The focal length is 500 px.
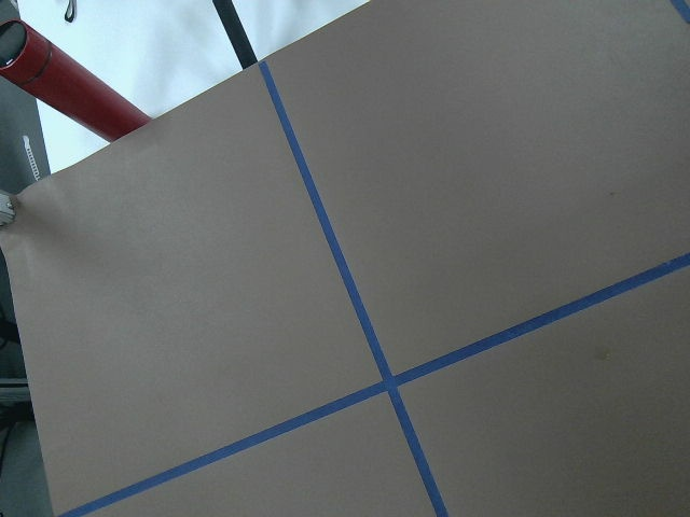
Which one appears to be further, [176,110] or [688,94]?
[176,110]

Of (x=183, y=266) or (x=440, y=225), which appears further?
(x=183, y=266)

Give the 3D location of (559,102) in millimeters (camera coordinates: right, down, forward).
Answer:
(208, -155, 489)

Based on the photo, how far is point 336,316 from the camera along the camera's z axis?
50.3 centimetres

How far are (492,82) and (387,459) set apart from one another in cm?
38.5

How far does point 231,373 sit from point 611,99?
462 millimetres

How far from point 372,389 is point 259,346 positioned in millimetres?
126

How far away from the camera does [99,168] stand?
61.8 centimetres

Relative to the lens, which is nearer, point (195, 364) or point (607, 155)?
point (607, 155)

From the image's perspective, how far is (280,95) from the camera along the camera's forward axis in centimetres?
57.2

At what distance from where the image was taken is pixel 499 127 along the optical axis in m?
0.499

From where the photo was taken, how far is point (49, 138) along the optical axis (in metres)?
0.727

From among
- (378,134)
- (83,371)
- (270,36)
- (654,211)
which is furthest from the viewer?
(270,36)

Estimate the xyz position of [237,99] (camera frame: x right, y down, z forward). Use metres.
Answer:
(-0.126, -0.189, 0.586)

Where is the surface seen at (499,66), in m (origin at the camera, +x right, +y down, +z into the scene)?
(0.157, -0.200, 0.512)

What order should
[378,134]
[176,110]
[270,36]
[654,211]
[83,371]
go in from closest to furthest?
[654,211]
[378,134]
[83,371]
[176,110]
[270,36]

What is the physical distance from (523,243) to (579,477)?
0.207 metres

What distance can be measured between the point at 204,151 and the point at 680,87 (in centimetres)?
49.2

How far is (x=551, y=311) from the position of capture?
45.3 cm

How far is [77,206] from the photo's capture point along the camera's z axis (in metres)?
0.616

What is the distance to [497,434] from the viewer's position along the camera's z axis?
444mm

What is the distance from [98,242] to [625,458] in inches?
23.11

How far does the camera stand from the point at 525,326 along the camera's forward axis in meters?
0.456
